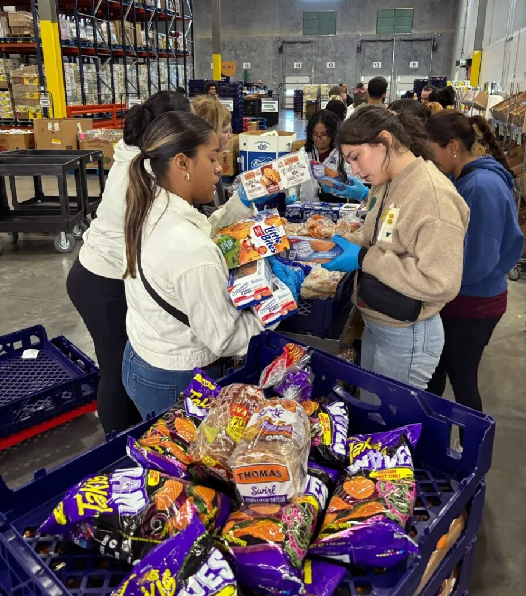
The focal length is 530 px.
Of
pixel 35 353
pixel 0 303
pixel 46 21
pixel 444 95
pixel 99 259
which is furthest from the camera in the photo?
pixel 46 21

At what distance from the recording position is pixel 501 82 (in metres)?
11.7

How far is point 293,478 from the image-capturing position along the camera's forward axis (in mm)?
910

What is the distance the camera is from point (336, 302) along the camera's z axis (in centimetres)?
188

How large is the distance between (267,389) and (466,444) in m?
0.47

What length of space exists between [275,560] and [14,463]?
2.34 metres

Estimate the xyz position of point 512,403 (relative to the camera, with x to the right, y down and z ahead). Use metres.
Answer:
(1.50, 0.63, 3.20)

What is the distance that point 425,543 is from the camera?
33.4 inches

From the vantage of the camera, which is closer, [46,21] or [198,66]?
[46,21]

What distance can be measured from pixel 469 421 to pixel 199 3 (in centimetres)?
2626

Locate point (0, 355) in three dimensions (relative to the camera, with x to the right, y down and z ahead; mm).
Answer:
(-1573, 347, 3201)

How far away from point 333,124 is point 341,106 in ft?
5.27

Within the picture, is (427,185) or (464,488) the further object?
(427,185)

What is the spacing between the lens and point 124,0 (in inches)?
456

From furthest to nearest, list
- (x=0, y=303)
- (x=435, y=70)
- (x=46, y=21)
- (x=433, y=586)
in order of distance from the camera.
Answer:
(x=435, y=70) → (x=46, y=21) → (x=0, y=303) → (x=433, y=586)

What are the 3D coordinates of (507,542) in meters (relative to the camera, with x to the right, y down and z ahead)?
(0.99, 0.99, 2.16)

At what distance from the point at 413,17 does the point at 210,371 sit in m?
24.8

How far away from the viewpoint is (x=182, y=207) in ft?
4.54

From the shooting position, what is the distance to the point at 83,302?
2164mm

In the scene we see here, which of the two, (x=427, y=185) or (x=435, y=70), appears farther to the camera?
(x=435, y=70)

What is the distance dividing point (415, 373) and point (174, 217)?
0.94m

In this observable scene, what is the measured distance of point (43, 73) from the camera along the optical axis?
9.10 m

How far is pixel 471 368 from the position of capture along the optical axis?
2184mm
